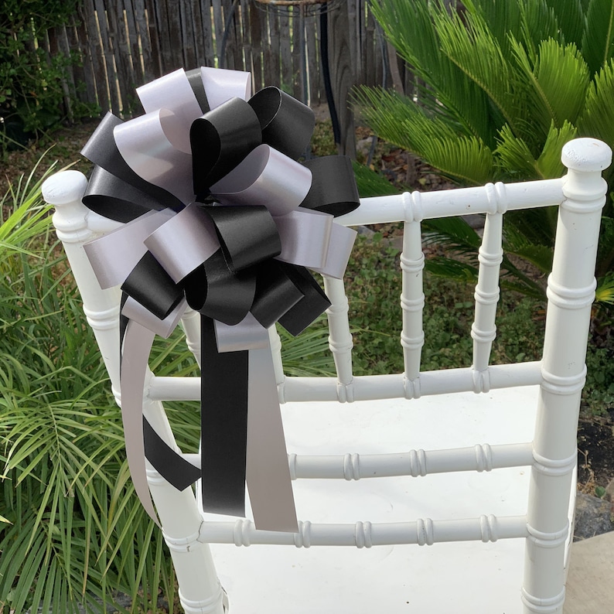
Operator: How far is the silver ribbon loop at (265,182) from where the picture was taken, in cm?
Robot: 76.9 centimetres
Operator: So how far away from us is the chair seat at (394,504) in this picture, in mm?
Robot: 1162 millimetres
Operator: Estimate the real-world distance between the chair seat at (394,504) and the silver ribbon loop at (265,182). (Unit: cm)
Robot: 50.2 centimetres
